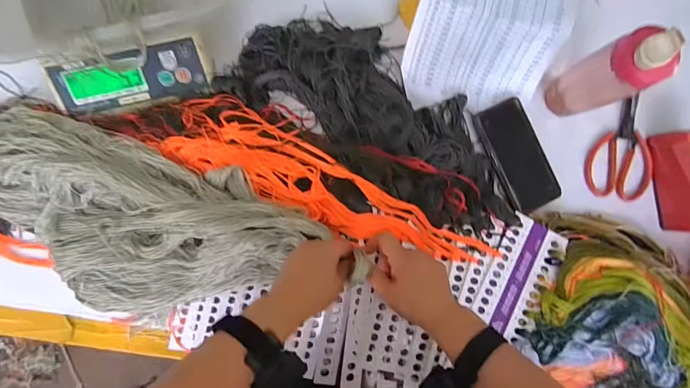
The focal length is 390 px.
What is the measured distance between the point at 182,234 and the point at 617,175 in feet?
2.14

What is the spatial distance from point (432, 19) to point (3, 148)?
57.0 cm

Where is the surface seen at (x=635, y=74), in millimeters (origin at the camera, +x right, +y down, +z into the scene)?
(323, -133, 423)

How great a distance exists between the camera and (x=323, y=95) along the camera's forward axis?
54.9 cm

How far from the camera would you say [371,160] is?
0.55m

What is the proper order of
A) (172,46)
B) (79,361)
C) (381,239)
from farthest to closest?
(79,361)
(172,46)
(381,239)

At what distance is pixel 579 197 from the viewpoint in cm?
59.9

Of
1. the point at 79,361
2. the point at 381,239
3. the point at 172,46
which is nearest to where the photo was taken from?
the point at 381,239

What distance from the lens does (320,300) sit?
440mm

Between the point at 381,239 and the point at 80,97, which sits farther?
the point at 80,97

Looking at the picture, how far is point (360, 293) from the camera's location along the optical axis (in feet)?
1.69

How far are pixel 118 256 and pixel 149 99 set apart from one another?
0.21 m

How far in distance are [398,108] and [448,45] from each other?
0.11 meters

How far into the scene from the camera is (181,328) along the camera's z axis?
560 millimetres

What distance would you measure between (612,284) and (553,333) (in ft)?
0.35

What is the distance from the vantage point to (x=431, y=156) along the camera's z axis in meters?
0.56

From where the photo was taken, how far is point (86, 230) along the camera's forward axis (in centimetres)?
53.1

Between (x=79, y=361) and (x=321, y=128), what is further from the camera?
(x=79, y=361)

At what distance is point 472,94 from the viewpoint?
0.59 meters

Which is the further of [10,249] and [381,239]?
[10,249]

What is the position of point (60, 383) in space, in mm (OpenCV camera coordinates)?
(-812, 548, 1160)

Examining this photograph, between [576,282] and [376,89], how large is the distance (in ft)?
1.26

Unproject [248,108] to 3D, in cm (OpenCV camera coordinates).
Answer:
(-13.1, -11.7, 55.6)
